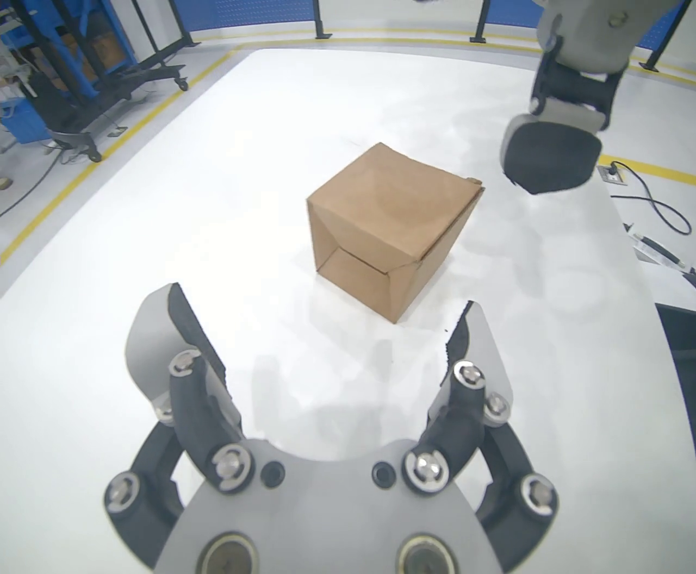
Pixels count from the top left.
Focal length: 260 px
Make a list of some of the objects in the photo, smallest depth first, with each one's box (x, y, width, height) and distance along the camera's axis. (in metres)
brown cardboard box: [307, 144, 176, 179]; 0.147 m
brown cardboard box: [30, 32, 96, 59]; 1.893 m

